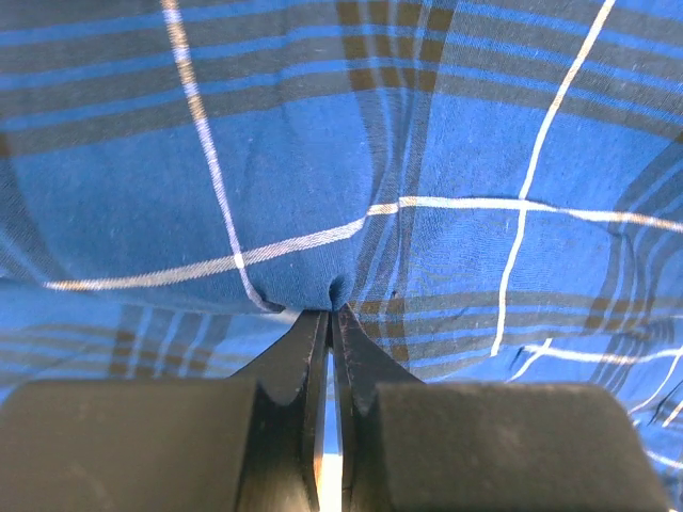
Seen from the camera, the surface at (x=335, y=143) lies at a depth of 12.6cm.
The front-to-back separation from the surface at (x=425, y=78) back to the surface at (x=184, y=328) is 3.3cm.
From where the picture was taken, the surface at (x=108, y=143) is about 11.8cm away.
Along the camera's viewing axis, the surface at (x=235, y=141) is 12.3cm out.
